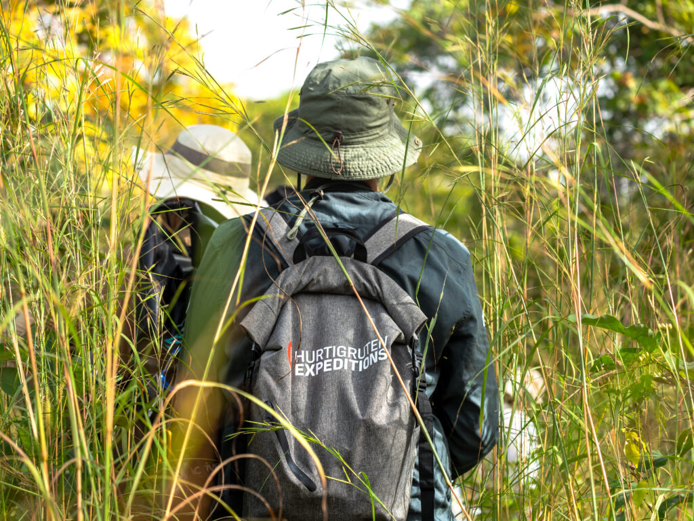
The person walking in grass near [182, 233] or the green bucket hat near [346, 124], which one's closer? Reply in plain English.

The green bucket hat is the nearer one.

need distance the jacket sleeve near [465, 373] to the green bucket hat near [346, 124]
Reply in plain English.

Estimated: 52 cm.

